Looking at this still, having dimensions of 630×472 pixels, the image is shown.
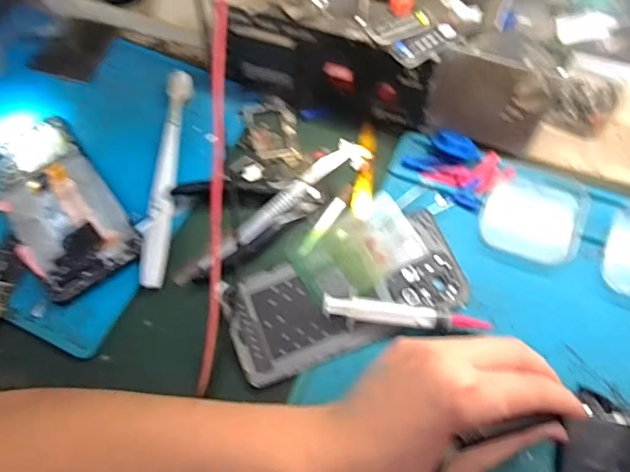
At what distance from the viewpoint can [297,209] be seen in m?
0.38

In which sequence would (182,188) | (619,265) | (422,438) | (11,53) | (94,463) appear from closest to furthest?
(422,438), (94,463), (619,265), (182,188), (11,53)

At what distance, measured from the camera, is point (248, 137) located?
0.41 meters

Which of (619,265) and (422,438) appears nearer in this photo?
(422,438)

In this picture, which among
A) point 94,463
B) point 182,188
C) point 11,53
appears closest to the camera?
point 94,463

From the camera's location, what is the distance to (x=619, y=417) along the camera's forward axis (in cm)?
30.8

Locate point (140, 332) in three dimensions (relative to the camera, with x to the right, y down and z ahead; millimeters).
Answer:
(-120, 66, 356)

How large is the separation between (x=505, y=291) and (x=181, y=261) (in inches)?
8.90

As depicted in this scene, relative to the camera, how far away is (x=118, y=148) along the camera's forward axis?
1.354 feet

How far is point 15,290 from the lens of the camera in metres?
0.37

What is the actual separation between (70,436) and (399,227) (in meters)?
0.24

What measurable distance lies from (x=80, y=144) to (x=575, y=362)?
39.5cm

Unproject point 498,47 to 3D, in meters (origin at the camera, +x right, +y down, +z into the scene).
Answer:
(0.119, -0.122, 0.336)

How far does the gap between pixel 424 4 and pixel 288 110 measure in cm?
13.2

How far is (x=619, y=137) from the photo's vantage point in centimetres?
39.9

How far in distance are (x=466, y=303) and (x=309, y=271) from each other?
107mm

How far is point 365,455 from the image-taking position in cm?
26.1

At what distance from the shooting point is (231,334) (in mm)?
343

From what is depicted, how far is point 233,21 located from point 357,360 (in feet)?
0.84

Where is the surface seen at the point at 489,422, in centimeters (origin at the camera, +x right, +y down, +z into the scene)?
(8.3, 8.9, 24.7)

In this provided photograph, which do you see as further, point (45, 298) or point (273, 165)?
point (273, 165)

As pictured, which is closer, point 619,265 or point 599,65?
point 619,265

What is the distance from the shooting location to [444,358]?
263mm
